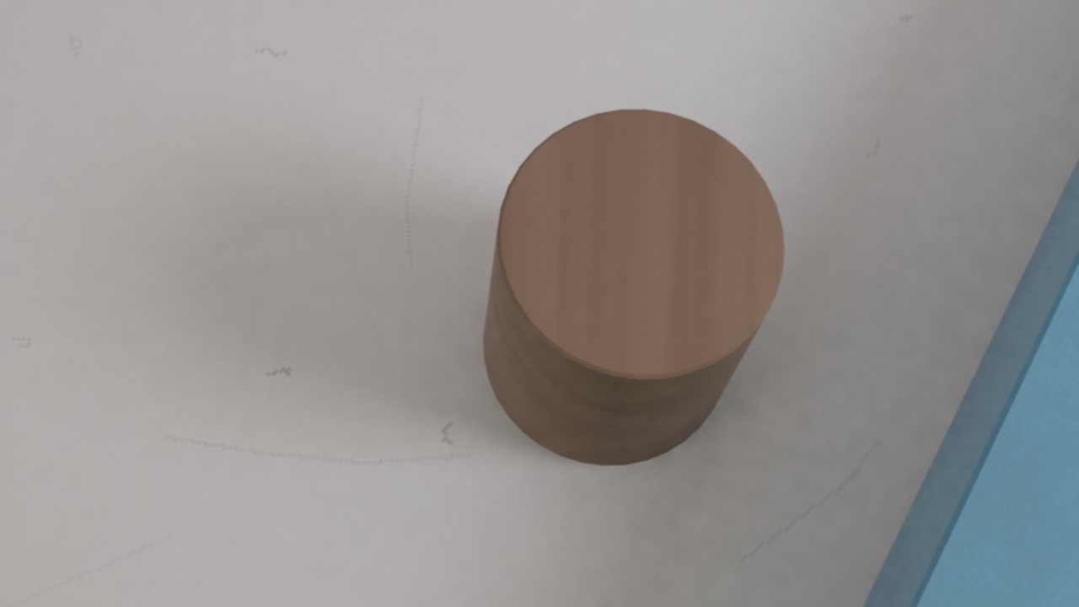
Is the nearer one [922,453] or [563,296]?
[563,296]

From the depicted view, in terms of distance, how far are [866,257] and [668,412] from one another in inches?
2.47

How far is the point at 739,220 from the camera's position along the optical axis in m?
0.286

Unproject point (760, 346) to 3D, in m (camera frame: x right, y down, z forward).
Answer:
(0.038, 0.007, 0.334)

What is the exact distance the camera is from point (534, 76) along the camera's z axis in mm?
348

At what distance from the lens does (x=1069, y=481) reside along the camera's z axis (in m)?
0.279

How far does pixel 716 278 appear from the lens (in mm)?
283

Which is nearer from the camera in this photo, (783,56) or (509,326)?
(509,326)

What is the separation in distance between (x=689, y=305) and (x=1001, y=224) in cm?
8.9

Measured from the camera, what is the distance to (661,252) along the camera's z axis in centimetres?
28.3

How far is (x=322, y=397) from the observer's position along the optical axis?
1.070ft

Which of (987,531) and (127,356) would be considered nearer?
(987,531)

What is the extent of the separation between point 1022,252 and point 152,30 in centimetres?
15.9

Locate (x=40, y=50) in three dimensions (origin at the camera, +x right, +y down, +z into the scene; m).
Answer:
(-0.088, -0.045, 0.343)

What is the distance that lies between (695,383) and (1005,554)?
0.165ft

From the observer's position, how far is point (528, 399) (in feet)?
1.011

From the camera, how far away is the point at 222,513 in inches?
12.54

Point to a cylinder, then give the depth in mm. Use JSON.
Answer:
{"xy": [627, 283], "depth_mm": 281}
